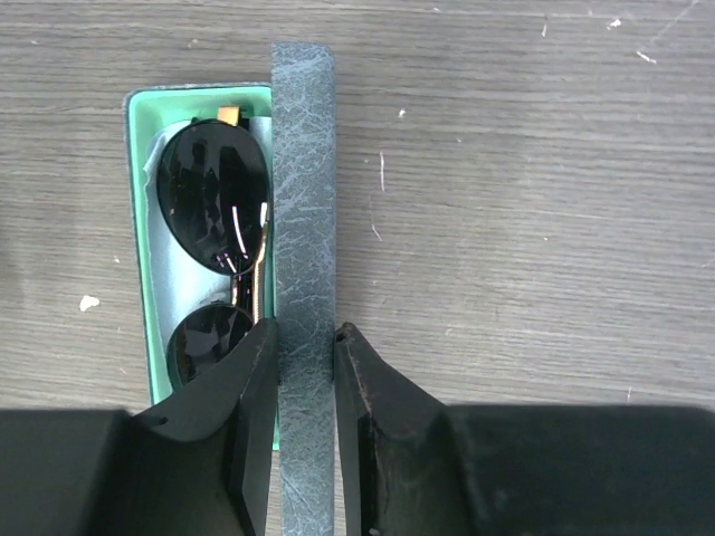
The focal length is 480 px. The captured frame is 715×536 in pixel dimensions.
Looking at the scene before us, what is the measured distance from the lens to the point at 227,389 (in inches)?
3.51

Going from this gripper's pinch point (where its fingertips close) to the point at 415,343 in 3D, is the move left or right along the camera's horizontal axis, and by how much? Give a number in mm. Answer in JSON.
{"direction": "right", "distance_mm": 43}

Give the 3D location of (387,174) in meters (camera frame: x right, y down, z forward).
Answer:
(0.012, -0.040, 0.210)

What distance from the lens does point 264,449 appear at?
10.4 centimetres

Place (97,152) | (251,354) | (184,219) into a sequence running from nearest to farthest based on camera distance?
(251,354)
(184,219)
(97,152)

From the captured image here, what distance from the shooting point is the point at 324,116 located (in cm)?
12.4

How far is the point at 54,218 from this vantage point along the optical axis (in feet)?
0.71

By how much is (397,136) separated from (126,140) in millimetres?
115

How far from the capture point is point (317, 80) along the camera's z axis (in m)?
0.12

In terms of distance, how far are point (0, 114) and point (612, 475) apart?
0.867 feet

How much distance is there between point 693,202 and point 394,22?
142 millimetres

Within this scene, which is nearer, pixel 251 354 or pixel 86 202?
pixel 251 354

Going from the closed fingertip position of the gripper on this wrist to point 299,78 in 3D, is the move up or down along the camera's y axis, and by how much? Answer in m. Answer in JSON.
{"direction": "up", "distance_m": 0.067}

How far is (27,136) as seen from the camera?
0.684ft

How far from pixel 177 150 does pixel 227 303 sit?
0.07 m

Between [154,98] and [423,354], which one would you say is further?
[423,354]

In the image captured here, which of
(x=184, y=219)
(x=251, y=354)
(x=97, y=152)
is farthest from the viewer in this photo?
(x=97, y=152)

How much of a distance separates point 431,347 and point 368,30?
139 millimetres

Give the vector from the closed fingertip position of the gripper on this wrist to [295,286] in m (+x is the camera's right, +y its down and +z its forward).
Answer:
(0.000, -0.015, -0.020)

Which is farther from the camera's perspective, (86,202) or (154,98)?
(86,202)

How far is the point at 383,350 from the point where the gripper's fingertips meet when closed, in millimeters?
84

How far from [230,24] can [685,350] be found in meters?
0.24

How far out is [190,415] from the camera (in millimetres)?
74

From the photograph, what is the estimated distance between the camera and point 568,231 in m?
0.21

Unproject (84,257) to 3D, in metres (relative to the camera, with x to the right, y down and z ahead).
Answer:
(-0.130, -0.005, 0.219)

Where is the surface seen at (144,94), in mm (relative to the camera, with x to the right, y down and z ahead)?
(-88, -72, 192)

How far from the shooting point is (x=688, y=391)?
226mm
